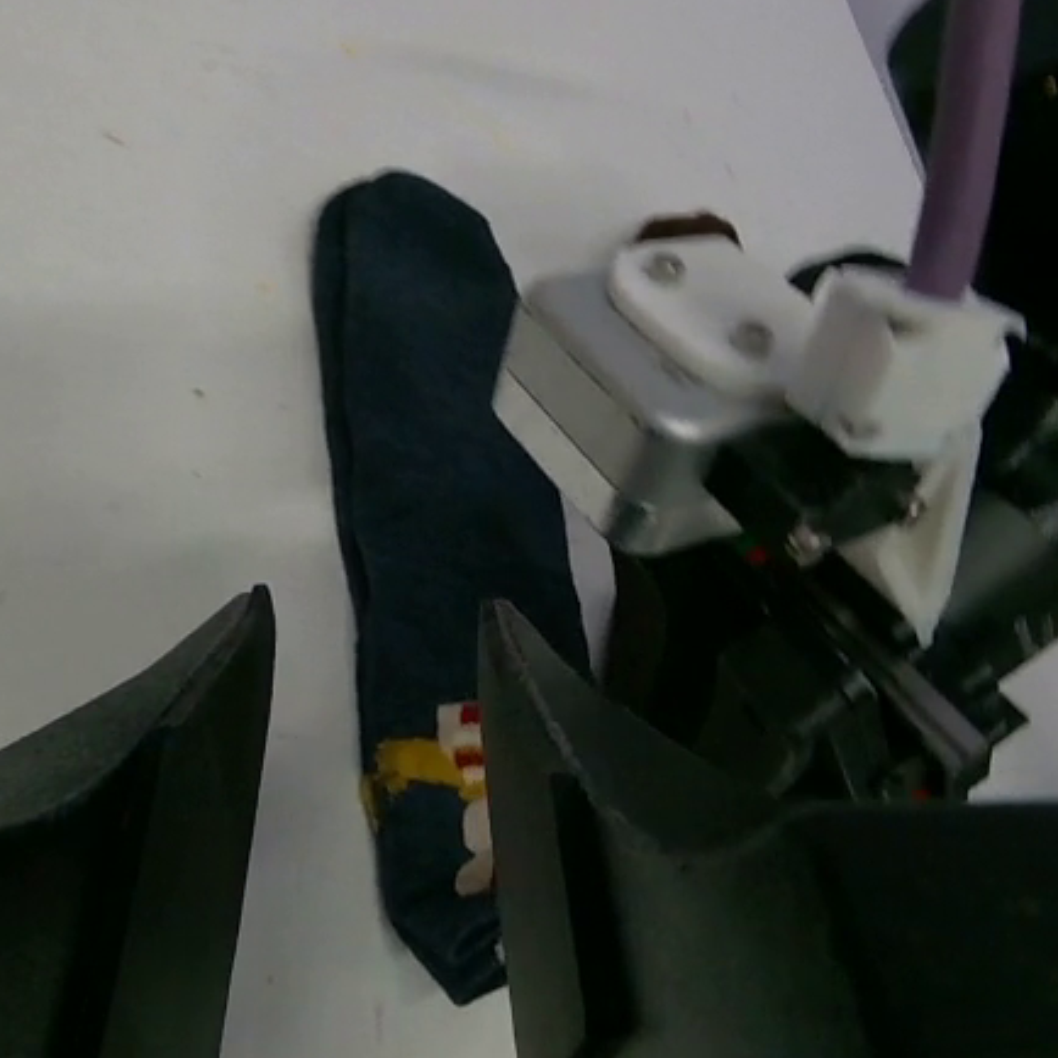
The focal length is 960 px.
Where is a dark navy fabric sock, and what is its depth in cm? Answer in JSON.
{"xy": [444, 508], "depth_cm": 28.3}
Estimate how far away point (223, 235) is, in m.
0.273
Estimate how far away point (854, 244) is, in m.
0.552
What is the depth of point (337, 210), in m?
0.295
